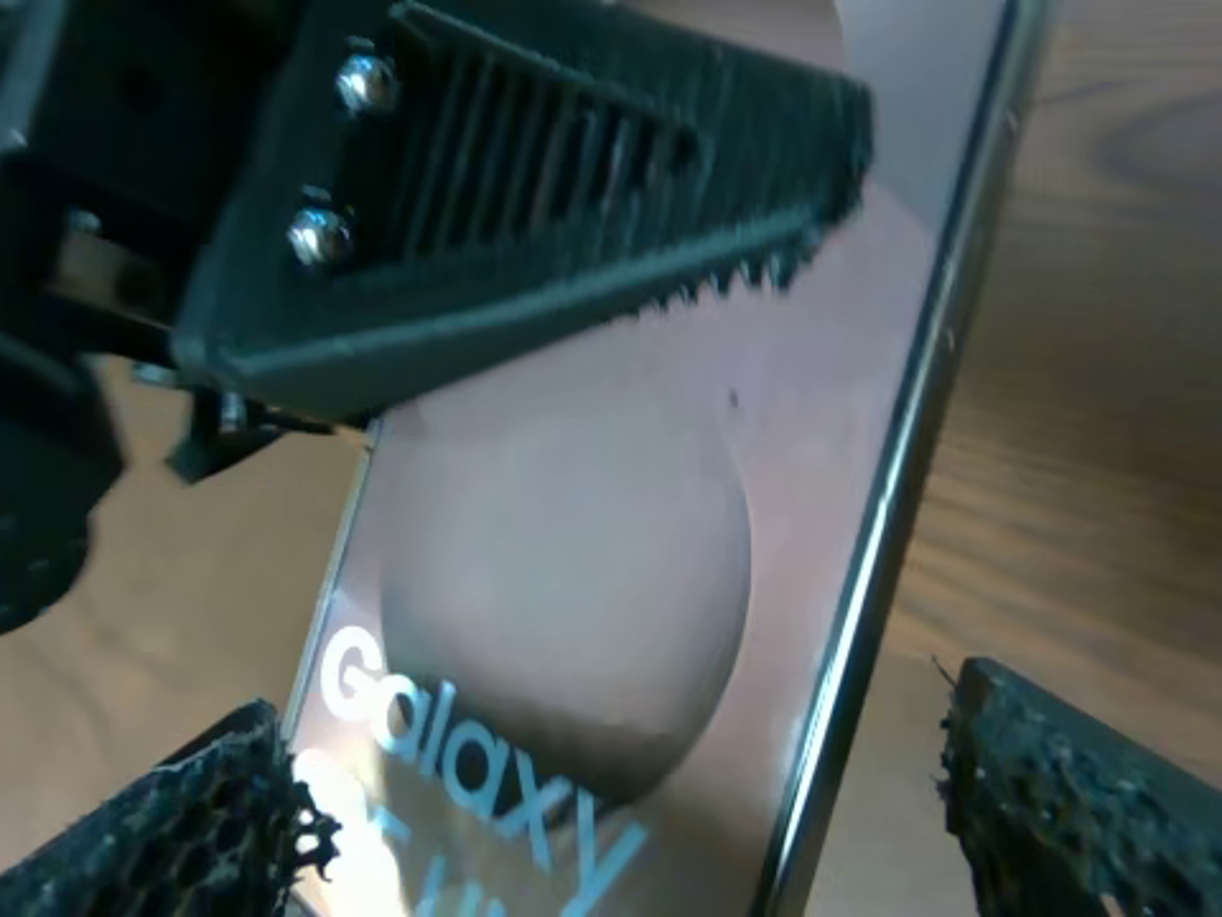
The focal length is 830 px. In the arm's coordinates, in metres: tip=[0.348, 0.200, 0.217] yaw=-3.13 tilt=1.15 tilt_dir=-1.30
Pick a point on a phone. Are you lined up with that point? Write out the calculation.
Phone: pixel (607, 594)
Where the gripper would land, going straight down: (588, 757)
Error right in the image ~ 0.008 m
Error up in the image ~ 0.013 m
Image right, in the arm's axes = (cos(yaw), sin(yaw)) = (cos(-3.13), sin(-3.13)) = (-1.000, -0.012)
Image up, in the arm's axes = (-sin(yaw), cos(yaw)) = (0.012, -1.000)
Move = error right * image right + error up * image up = 0.008 * (-1.000, -0.012) + 0.013 * (0.012, -1.000) = (-0.008, -0.013) m
Target = tip + move = (0.348, 0.200) + (-0.008, -0.013) = (0.340, 0.187) m
Length of the move = sqrt((-0.008)**2 + (-0.013)**2) = 0.015 m
Lined up (within 0.02 m)? 0.015 < 0.02, so yes
